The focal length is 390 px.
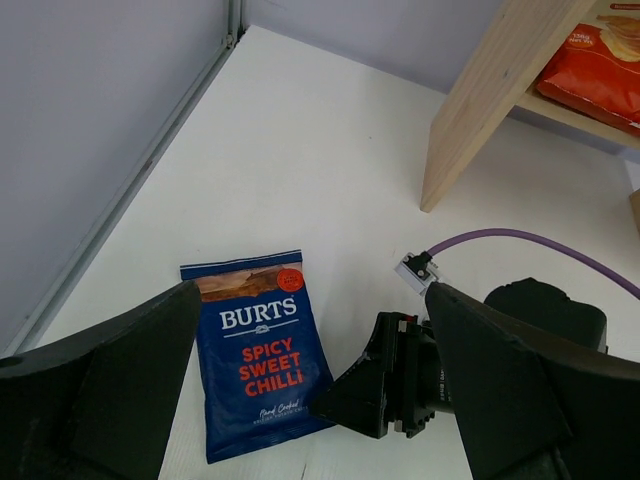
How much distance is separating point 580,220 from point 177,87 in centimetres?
67.4

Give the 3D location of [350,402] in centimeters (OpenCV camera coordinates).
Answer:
(2.5, 13.8, 33.6)

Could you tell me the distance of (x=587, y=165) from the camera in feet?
2.345

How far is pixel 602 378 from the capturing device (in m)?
0.061

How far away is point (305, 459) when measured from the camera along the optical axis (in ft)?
1.215

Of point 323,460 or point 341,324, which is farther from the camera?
point 341,324

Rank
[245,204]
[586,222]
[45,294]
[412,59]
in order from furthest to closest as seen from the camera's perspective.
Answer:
[412,59] → [586,222] → [245,204] → [45,294]

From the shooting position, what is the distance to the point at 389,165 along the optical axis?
59.9 centimetres

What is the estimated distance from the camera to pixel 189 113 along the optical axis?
1.865ft

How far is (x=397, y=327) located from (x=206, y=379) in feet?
0.620

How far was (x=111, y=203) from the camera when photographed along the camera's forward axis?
1.560 feet

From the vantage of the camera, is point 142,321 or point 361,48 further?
point 361,48

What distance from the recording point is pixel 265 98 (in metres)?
0.617

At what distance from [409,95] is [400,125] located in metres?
0.089

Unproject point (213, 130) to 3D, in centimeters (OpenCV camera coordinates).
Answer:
(-15.5, -16.3, 55.8)

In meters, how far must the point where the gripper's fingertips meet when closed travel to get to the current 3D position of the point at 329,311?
0.310

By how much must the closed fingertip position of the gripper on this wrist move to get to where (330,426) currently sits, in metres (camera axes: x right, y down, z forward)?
(0.011, 0.160, 0.231)

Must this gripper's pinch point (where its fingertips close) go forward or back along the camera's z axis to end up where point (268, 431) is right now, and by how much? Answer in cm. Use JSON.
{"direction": "forward", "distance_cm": 21.2}

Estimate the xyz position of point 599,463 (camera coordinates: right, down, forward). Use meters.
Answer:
(0.046, 0.037, 0.064)

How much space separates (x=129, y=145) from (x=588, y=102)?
1.721ft

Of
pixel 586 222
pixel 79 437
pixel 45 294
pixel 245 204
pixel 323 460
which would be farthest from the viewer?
pixel 586 222

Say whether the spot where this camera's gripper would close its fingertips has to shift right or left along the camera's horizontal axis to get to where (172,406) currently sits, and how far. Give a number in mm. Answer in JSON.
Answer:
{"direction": "left", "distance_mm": 45}

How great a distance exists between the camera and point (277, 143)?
0.573m

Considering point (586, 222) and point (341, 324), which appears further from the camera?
point (586, 222)

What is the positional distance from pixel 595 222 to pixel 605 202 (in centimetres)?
6.3

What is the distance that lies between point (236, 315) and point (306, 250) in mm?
129

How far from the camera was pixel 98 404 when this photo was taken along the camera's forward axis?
81mm
